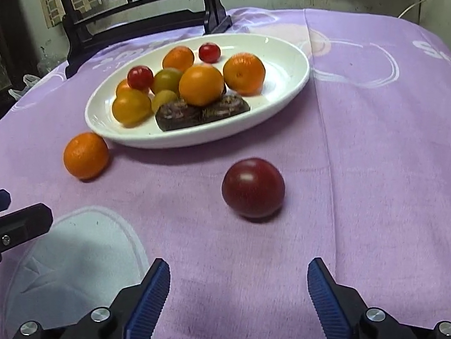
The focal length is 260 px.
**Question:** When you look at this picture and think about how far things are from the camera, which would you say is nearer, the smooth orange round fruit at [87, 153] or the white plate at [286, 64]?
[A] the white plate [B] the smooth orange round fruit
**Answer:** [B] the smooth orange round fruit

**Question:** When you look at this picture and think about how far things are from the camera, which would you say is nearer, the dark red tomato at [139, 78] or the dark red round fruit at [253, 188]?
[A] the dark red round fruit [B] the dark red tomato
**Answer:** [A] the dark red round fruit

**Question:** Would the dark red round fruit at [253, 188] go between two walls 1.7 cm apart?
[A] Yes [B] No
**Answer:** [B] No

